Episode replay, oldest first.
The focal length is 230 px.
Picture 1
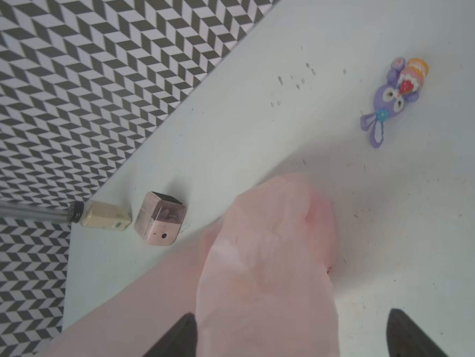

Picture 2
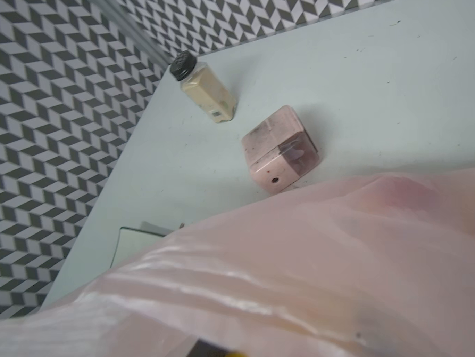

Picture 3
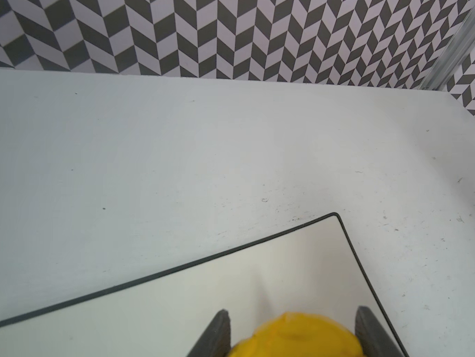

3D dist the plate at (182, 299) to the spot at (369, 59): 0.48 m.
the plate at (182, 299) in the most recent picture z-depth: 0.15 m.
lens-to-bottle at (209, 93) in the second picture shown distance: 0.38 m.
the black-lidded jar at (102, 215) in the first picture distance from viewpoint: 0.56 m.
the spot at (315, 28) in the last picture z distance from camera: 0.36 m.
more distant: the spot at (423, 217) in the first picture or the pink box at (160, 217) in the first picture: The pink box at (160, 217) in the first picture.
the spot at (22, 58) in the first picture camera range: 0.50 m.
